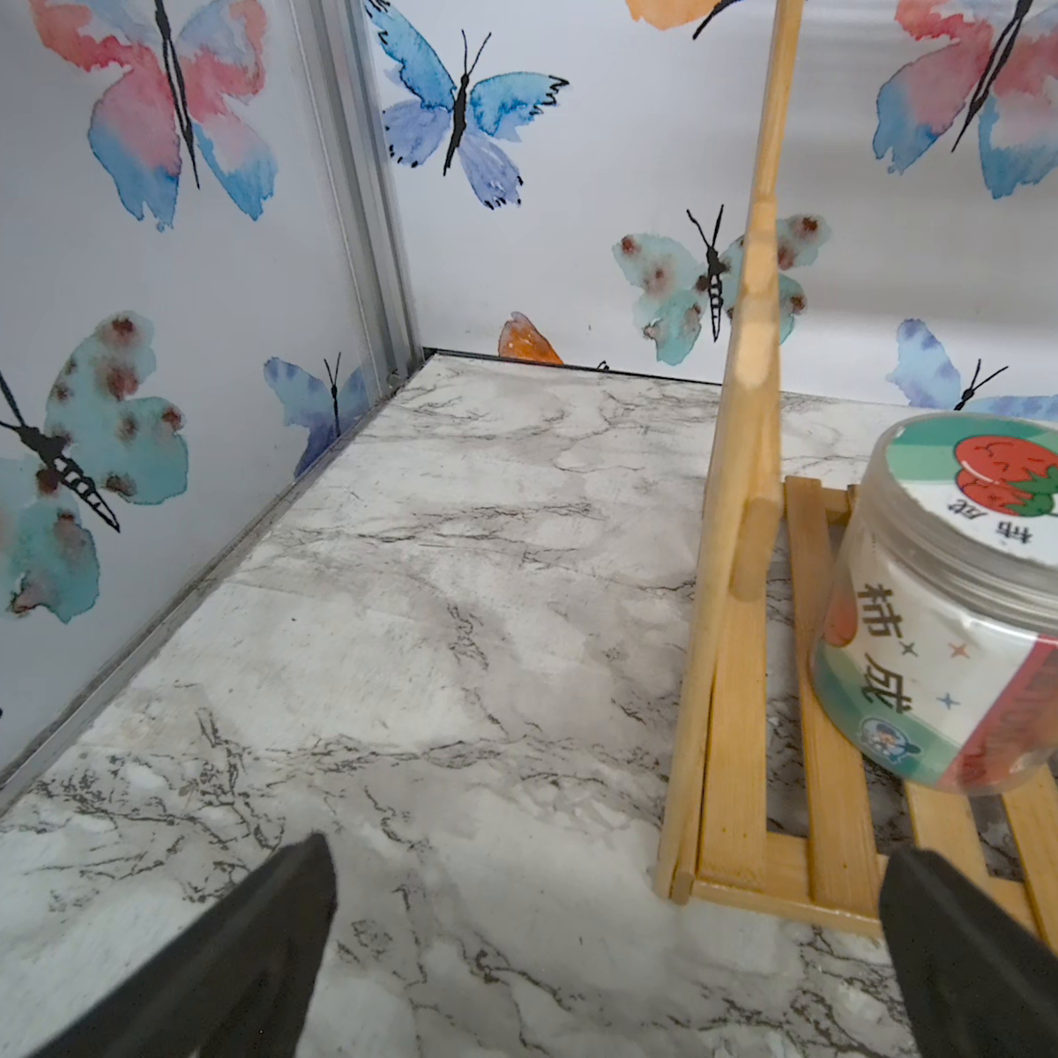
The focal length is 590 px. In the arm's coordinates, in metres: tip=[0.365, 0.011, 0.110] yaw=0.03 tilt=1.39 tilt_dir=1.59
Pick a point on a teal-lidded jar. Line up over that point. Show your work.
Teal-lidded jar: at (1004, 606)
Going straight down, the gripper lands: below the image
Error right in the image ≈ 0.099 m
Error up in the image ≈ 0.062 m
Image right, in the arm's axes = (cos(yaw), sin(yaw)) = (cos(0.03), sin(0.03)) = (1.000, 0.030)
Image up, in the arm's axes = (-sin(yaw), cos(yaw)) = (-0.030, 1.000)
Move = error right · image right + error up · image up = 0.099 · (1.000, 0.030) + 0.062 · (-0.030, 1.000) = (0.097, 0.065) m
New position = tip + move = (0.365, 0.011) + (0.097, 0.065) = (0.462, 0.076) m
Length of the move = √(0.097² + 0.065²) = 0.117 m
Lined up before the move (within 0.02 m)? 0.117 ≥ 0.02, so no
